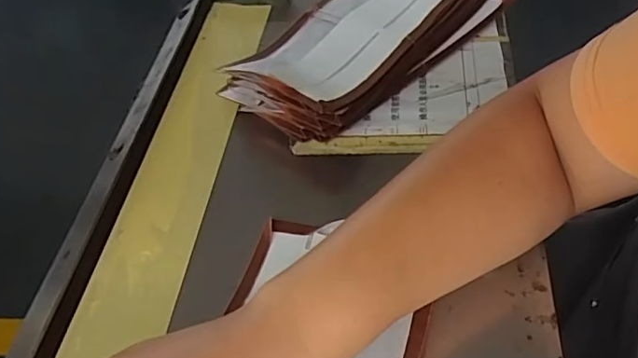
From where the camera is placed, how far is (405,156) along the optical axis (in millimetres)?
389

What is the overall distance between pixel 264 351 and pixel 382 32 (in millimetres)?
294

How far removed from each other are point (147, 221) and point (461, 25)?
29.5cm

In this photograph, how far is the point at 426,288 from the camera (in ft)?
0.873

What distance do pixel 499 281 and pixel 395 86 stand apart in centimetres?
18.0

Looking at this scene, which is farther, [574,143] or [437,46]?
[437,46]

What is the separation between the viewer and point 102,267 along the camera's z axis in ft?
1.215

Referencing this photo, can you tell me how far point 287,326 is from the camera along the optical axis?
0.227 m

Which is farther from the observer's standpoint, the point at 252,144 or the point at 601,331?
the point at 252,144

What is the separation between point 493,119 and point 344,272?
125mm

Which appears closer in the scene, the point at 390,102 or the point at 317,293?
the point at 317,293

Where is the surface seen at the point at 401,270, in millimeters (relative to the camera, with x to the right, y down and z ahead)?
(39, 43, 252)

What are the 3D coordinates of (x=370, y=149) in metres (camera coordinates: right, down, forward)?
(0.039, -0.022, 0.398)

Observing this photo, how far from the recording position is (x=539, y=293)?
305 mm

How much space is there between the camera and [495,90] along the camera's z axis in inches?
16.40

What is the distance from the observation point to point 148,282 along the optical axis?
36.1 centimetres

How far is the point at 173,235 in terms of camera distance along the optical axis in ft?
1.247

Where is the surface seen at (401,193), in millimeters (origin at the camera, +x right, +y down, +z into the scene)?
(43, 7, 277)

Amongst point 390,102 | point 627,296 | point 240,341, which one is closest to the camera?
point 240,341

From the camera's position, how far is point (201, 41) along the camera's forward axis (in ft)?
1.678

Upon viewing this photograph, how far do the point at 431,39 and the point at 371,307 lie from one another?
0.874 ft

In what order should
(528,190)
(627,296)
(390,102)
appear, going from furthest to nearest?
(390,102), (627,296), (528,190)

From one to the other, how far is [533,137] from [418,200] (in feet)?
0.245
